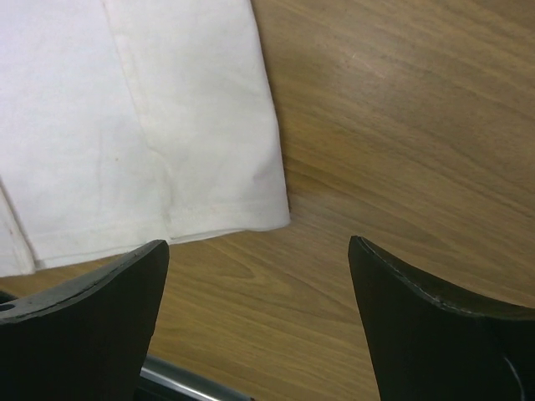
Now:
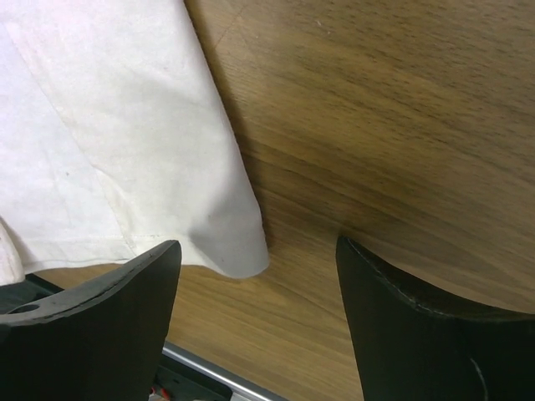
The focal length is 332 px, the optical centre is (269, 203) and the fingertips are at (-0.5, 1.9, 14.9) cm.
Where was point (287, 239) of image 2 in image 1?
[298, 229]
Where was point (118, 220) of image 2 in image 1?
[160, 196]
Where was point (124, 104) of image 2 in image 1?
[196, 96]
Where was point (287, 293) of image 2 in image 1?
[292, 281]
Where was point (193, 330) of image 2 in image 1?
[197, 340]
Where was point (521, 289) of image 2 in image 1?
[451, 252]
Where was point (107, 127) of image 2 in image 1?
[175, 114]
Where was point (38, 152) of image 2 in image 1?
[93, 140]
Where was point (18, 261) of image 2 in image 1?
[29, 256]
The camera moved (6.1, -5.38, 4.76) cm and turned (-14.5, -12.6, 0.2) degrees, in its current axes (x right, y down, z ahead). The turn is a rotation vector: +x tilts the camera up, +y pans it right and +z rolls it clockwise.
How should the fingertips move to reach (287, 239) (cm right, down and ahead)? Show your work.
In image 1: (298, 229)
Lens distortion: small
With the camera's turn undone = (298, 229) rotated by (14.5, 12.6, -0.2) degrees = (375, 143)
Shift in y = 143 - 239 = -96 px
Pixels from centre = 143 - 203 = -60 px
Depth = (focal length * move down - pixels from centre * move ahead) / shift = (332 * (-5.38) - (-60) * 4.76) / (-96) = (-1786.16 - (-285.6)) / (-96) = -1500.56 / (-96) = 15.6 cm
Right of the camera = (x - centre x) * depth / focal length = (287 - 269) * 15.6 / 332 = 0.8 cm
Down from the camera = (y - centre y) * depth / focal length = (239 - 203) * 15.6 / 332 = 1.7 cm
From the fingertips = (right, down, depth) - fingertips = (0.8, 1.7, 15.6) - (-0.5, 1.9, 14.9) = (1.3, -0.2, 0.7) cm
Between the fingers? maybe
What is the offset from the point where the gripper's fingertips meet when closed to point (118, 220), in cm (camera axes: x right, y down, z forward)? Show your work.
In image 1: (160, 196)
Lens distortion: small
With the camera's turn undone = (160, 196) rotated by (14.5, 12.6, -0.2) degrees = (234, 112)
Shift in x = 234 - 118 = 116 px
Pixels from centre = 234 - 269 = -35 px
Depth = (focal length * move right - pixels from centre * move ahead) / shift = (332 * 6.1 - (-35) * 4.76) / 116 = (2025.2 - (-166.6)) / 116 = 2191.8 / 116 = 18.9 cm
Right of the camera = (x - centre x) * depth / focal length = (118 - 269) * 18.9 / 332 = -8.6 cm
Down from the camera = (y - centre y) * depth / focal length = (220 - 203) * 18.9 / 332 = 1.0 cm
From the fingertips = (right, down, depth) - fingertips = (-8.6, 1.0, 18.9) - (-0.5, 1.9, 14.9) = (-8.1, -0.9, 4.0) cm
Between the fingers? no
